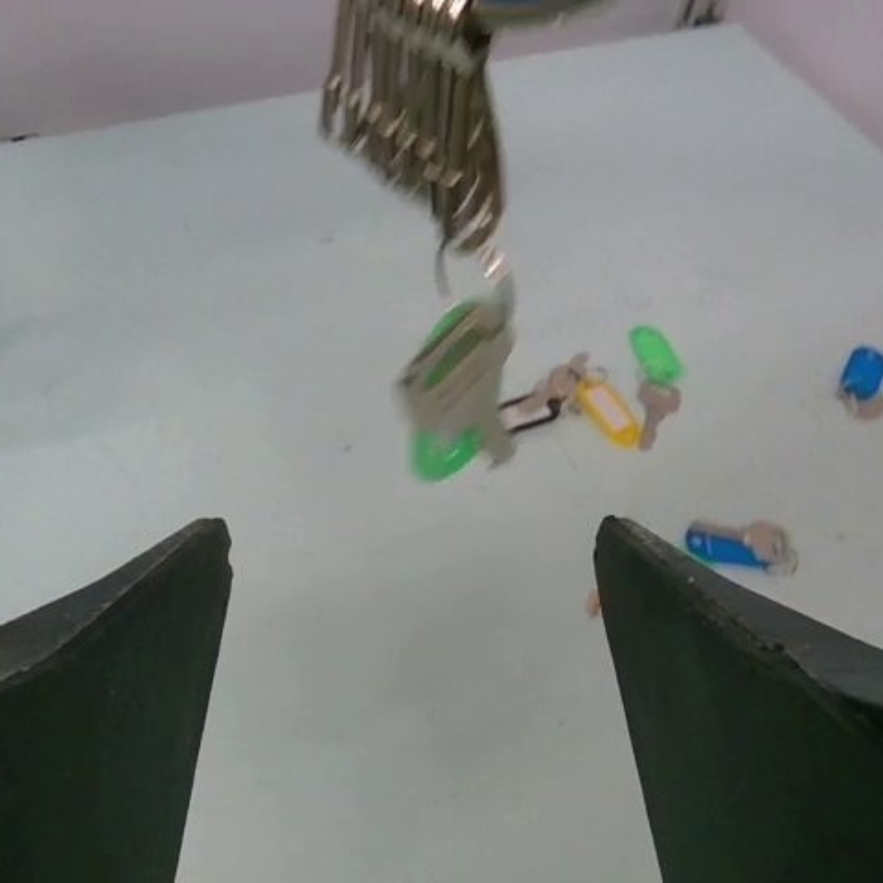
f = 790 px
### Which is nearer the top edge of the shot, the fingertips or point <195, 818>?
The fingertips

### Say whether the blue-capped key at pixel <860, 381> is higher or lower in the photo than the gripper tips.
Higher

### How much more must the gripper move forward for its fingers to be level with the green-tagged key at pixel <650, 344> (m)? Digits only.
0.282

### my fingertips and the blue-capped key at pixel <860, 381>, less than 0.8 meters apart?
Yep

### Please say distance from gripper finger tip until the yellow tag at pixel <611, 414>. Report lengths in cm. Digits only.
33.6

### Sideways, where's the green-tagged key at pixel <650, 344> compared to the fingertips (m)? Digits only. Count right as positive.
0.148

